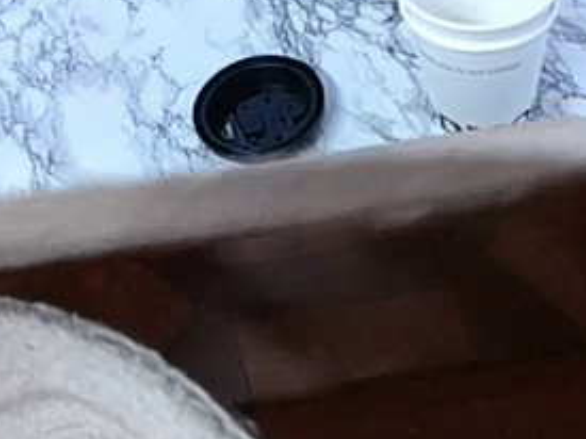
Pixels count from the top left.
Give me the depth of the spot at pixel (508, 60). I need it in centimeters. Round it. About 36 centimeters.
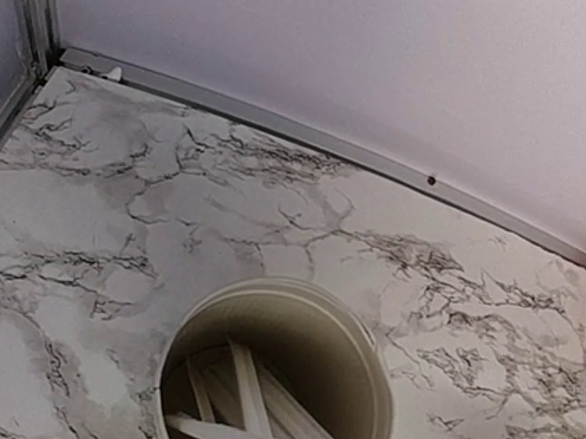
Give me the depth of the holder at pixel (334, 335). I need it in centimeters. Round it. About 22 centimeters.
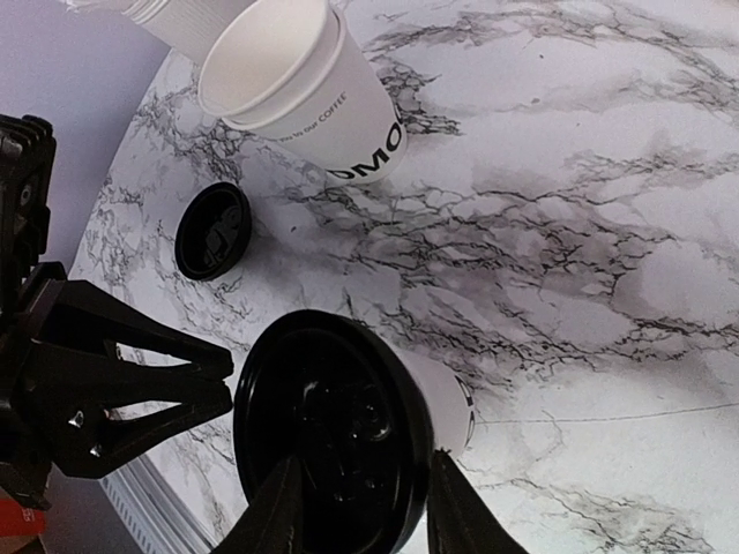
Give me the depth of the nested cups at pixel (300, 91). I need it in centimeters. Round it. About 17 centimeters.
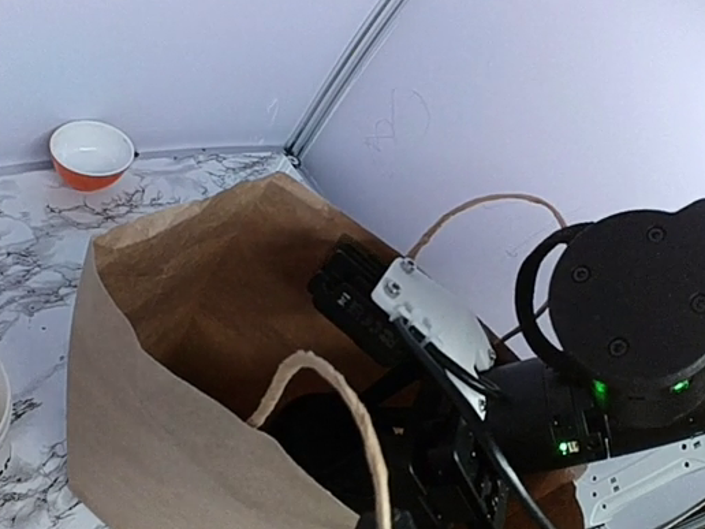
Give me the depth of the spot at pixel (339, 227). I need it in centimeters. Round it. About 27 centimeters.
